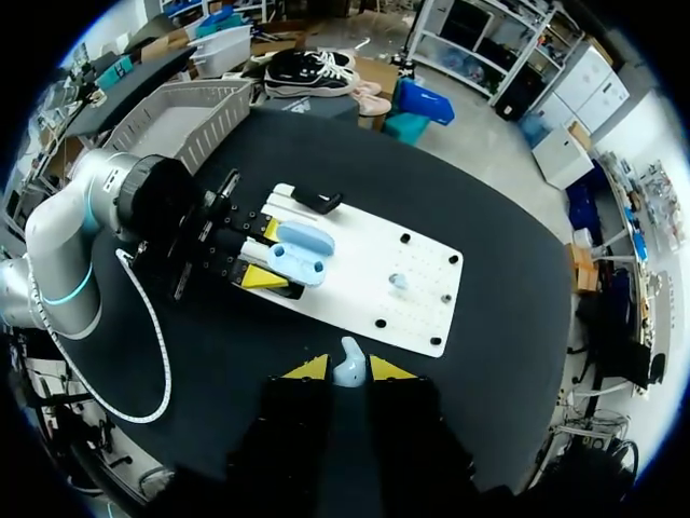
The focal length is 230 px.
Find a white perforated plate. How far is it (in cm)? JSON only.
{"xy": [356, 296], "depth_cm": 28.0}
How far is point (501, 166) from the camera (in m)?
1.51
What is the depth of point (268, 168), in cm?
32.1
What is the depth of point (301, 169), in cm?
32.7
